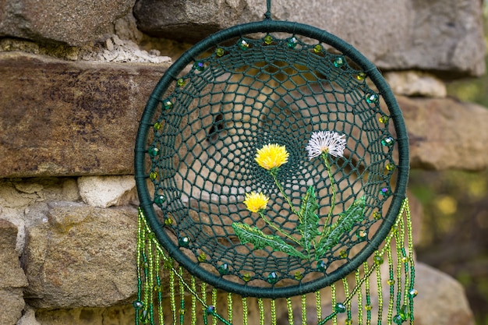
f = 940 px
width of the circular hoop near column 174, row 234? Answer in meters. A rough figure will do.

0.21

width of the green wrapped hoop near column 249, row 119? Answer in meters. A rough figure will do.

0.22

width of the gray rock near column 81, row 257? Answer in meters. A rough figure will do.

0.09

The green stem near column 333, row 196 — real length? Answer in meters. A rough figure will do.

0.07

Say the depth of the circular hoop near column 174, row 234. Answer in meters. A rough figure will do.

0.75

